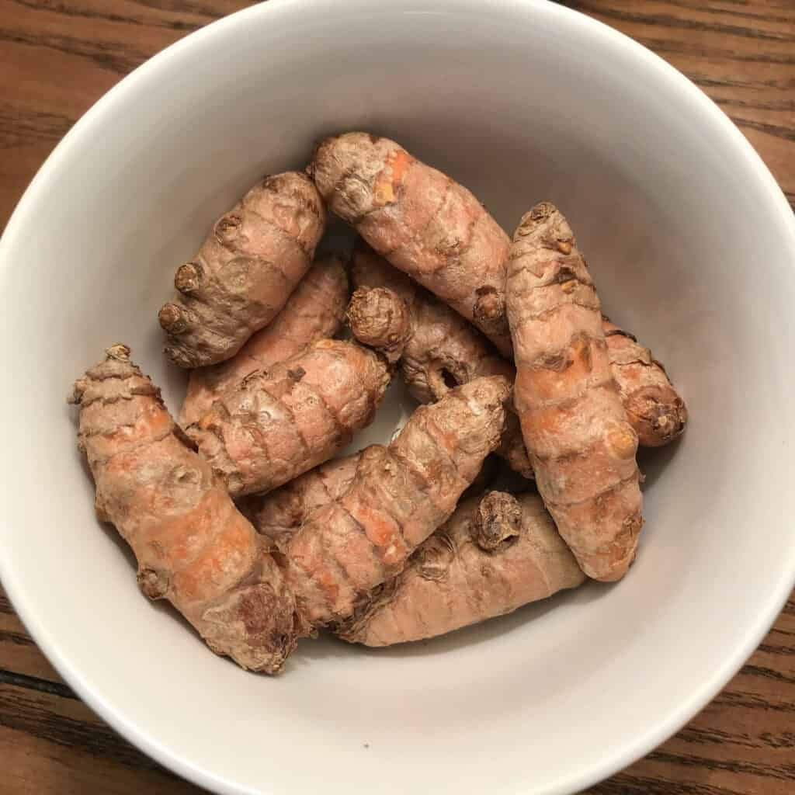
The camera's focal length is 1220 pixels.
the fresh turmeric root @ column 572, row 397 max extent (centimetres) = 7.2
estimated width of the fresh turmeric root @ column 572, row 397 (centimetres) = 1.9
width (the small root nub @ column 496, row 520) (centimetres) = 0.9
